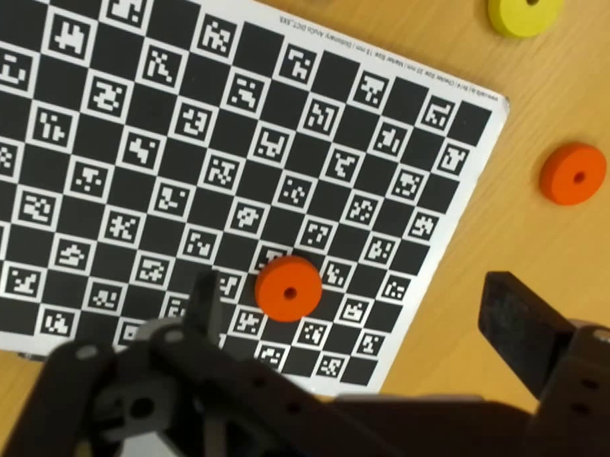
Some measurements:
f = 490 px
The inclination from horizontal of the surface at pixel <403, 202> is 4 degrees.
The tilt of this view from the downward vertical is 31 degrees.
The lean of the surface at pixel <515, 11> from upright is 86 degrees.
